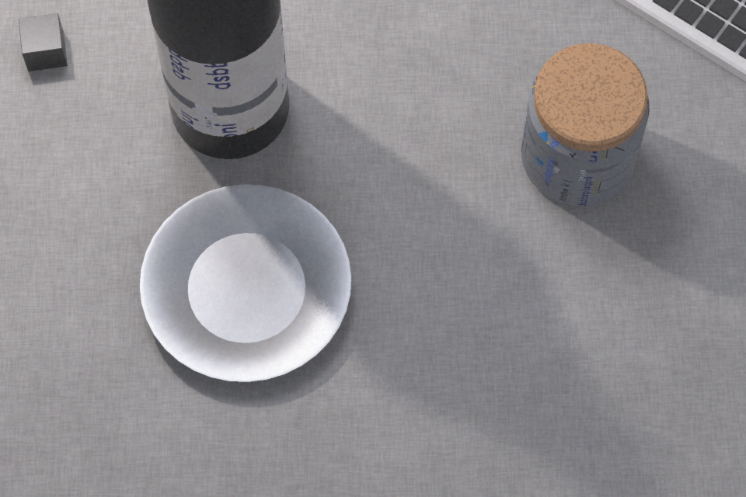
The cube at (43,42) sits 1.56 meters from the camera.
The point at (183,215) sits 1.52 meters from the camera.
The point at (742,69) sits 1.57 meters from the camera.
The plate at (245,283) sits 1.52 meters from the camera.
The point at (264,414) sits 1.49 meters from the camera.
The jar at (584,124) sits 1.45 meters from the camera.
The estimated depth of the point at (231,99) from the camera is 1.46 meters.
